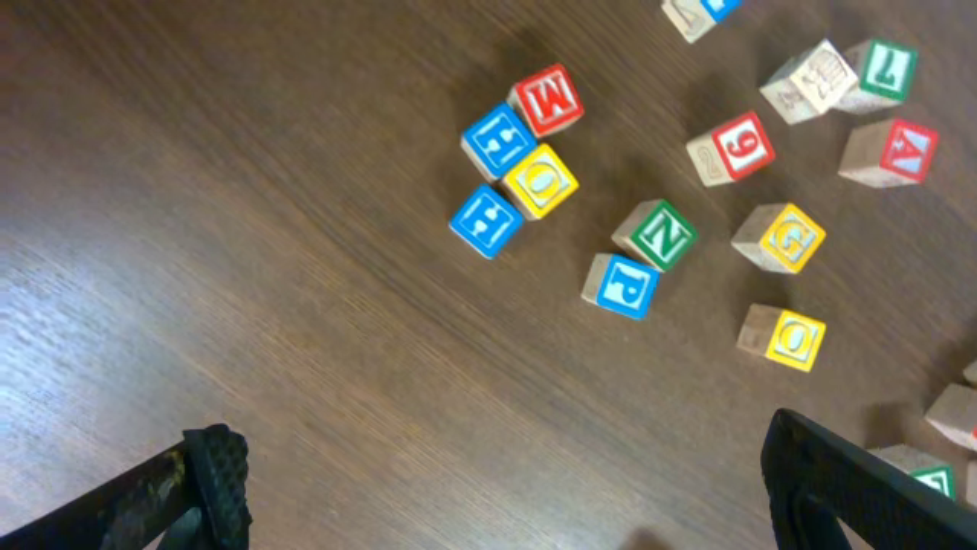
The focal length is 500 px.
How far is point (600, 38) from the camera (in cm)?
30.1
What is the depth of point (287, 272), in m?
0.294
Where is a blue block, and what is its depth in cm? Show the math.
Position in the image: (486, 222)
Endpoints: (469, 244), (505, 200)
Size in the image = √((505 − 469)² + (244 − 200)²) = 57 px
True size ≈ 3.1 cm
Distance from the camera = focal length × true size / size in the image = 500 × 3.1 / 57 = 27.2 cm
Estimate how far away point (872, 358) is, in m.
0.330
